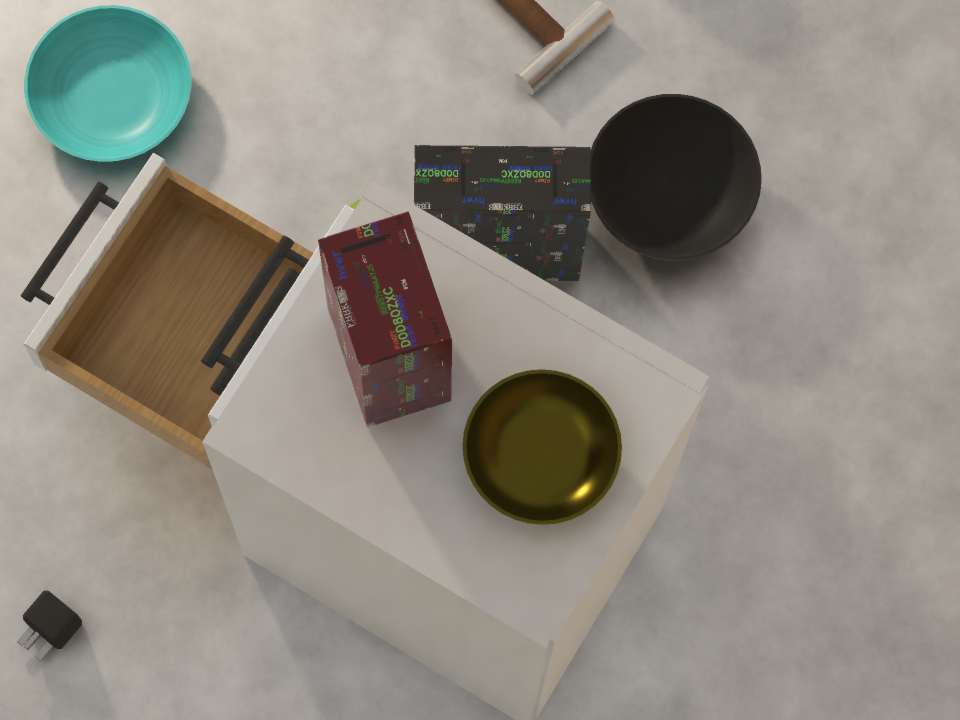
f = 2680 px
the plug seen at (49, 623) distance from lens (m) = 2.41
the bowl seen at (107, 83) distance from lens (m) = 2.59
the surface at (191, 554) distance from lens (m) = 2.47
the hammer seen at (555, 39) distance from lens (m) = 2.59
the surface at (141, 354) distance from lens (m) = 2.33
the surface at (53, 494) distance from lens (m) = 2.49
